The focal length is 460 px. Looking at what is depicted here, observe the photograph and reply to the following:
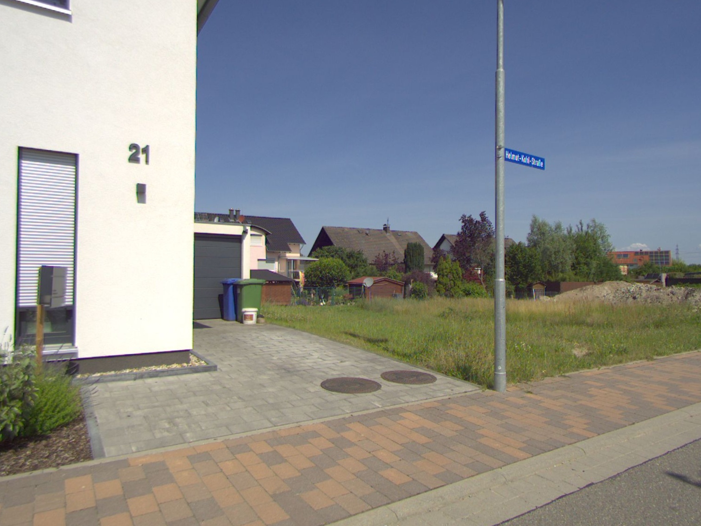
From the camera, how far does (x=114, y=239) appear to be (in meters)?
5.73

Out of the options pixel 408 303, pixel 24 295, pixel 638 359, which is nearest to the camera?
pixel 24 295

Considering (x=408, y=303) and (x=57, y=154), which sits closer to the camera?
(x=57, y=154)

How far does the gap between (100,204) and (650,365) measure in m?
8.10

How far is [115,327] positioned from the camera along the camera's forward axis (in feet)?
18.7

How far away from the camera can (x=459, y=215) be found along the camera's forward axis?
49.3 m

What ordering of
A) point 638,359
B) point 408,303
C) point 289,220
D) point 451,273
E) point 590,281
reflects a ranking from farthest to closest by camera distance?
point 289,220, point 590,281, point 451,273, point 408,303, point 638,359

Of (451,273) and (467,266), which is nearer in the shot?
(451,273)

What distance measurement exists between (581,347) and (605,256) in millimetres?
60144

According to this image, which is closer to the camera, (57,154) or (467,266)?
(57,154)

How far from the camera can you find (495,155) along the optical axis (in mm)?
5660

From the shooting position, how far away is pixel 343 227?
6746 cm

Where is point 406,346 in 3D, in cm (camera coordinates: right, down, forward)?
(101, 146, 838)

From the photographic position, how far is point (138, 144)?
19.2 ft

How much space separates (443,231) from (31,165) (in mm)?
74857

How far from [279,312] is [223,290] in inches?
72.3

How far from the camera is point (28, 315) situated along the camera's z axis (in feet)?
17.8

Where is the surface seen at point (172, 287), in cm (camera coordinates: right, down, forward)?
(-236, 31, 610)

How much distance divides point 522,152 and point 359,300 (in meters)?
29.6

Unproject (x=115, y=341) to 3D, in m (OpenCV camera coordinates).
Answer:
(-2.92, 0.93, 5.69)

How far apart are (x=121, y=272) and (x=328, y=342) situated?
12.1 feet

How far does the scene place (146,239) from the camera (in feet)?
19.4

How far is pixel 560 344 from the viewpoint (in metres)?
8.58
